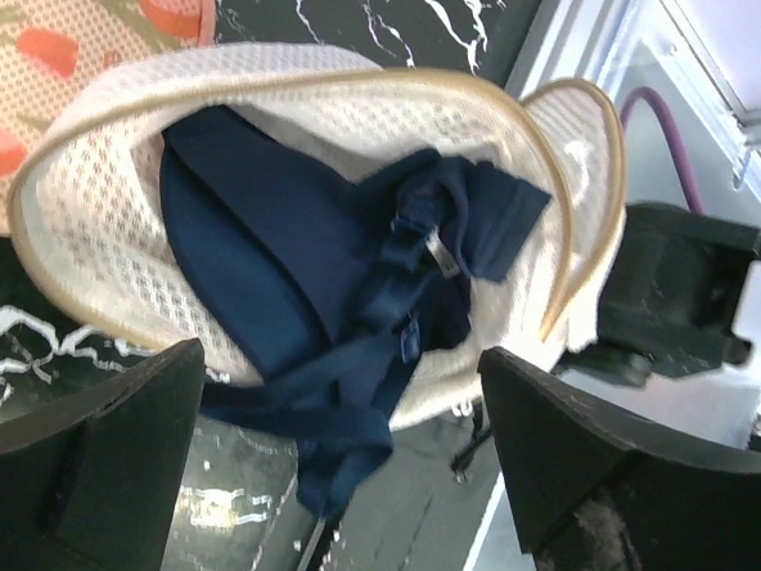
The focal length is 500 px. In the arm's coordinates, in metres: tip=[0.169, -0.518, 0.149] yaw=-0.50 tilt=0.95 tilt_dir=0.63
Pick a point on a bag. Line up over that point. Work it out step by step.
Bag: pixel (94, 241)
Spot straight below the gripper: (297, 341)
Error right in the image ≈ -0.064 m
Error up in the image ≈ 0.033 m
Image right, in the arm's axes = (cos(yaw), sin(yaw)) = (cos(-0.50), sin(-0.50)) = (0.878, -0.479)
Image up, in the arm's axes = (-sin(yaw), cos(yaw)) = (0.479, 0.878)
Move = error right × image right + error up × image up = -0.064 × (0.878, -0.479) + 0.033 × (0.479, 0.878) = (-0.040, 0.060) m
Target = tip + move = (0.169, -0.518) + (-0.040, 0.060) = (0.129, -0.458) m
Distance to move = √((-0.040)² + 0.060²) = 0.072 m
Lined up before the move (within 0.02 m)? 0.072 ≥ 0.02, so no
